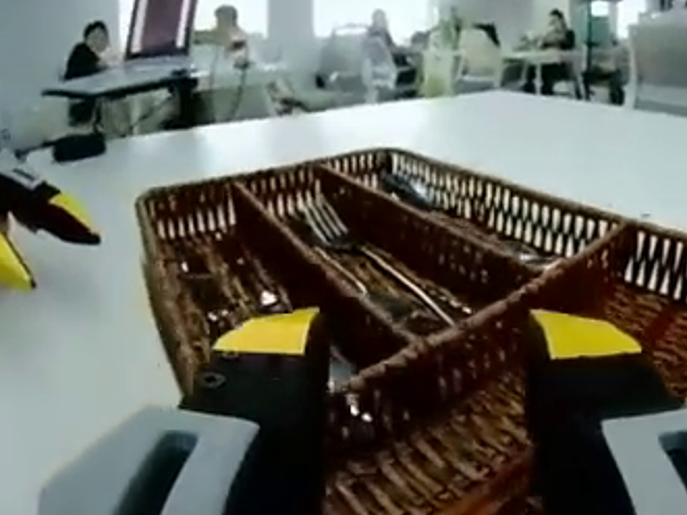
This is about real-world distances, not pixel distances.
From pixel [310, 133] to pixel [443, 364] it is 61.7 cm.
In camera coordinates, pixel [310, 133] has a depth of 72.4 cm.
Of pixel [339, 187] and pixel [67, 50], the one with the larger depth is pixel [67, 50].
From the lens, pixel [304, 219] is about 36.7 cm away.
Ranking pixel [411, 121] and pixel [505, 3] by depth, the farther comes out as pixel [505, 3].
